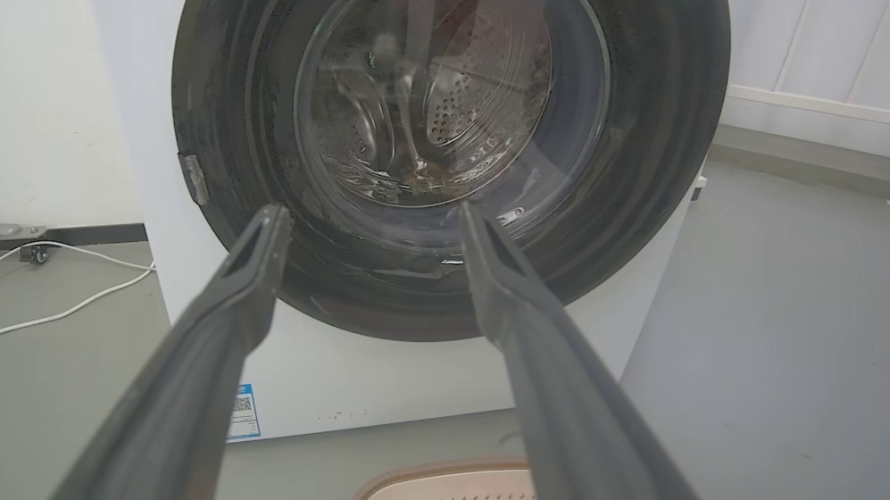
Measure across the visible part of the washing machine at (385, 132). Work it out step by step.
Actual size ≈ 54.9 cm
Edge pixels: (133, 163), (723, 91)
Apparent size = sqrt((723 - 133)^2 + (163 - 91)^2) = 594 px
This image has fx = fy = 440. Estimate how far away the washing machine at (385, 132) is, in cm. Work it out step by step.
Depth = focal length * actual size / apparent size = 440 * 54.9 / 594 = 40.7 cm
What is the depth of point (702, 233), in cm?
111.4
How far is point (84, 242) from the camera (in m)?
1.09
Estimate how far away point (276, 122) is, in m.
0.40
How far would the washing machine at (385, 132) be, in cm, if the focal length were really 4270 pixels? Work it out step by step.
Depth = focal length * actual size / apparent size = 4270 * 54.9 / 594 = 394.7 cm
